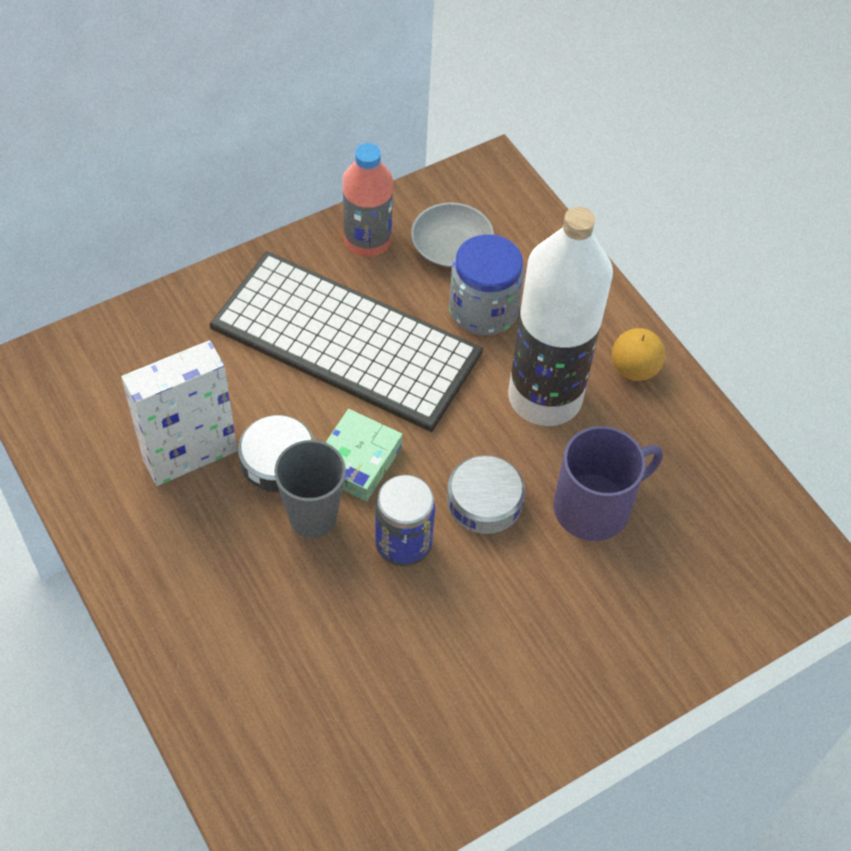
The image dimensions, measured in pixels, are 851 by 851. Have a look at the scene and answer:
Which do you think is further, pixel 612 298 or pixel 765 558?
pixel 612 298

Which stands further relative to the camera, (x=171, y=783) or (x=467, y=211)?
(x=171, y=783)

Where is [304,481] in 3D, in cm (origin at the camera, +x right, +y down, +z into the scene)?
(-13.2, 6.1, 150.5)

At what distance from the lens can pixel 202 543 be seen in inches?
59.06

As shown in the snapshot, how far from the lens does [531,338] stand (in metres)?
1.48

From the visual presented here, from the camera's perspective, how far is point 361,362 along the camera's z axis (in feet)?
5.31

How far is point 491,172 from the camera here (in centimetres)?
181.0

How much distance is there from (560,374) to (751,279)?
154.3 cm

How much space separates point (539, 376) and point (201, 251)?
2.339 ft

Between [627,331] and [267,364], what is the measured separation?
42.5 cm

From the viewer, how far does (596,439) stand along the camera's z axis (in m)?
1.50

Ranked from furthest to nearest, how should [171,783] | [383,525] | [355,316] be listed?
[171,783], [355,316], [383,525]

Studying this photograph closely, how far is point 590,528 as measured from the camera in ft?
4.91

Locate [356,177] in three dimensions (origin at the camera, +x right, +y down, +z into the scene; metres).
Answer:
(-0.081, -0.293, 1.628)

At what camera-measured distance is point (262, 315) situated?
1.65m

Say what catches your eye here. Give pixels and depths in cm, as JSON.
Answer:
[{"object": "jar", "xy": [404, 520], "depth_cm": 141.2}, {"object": "can", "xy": [267, 448], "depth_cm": 152.8}]

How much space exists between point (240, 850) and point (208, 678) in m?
0.18

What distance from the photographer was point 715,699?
1.25 m
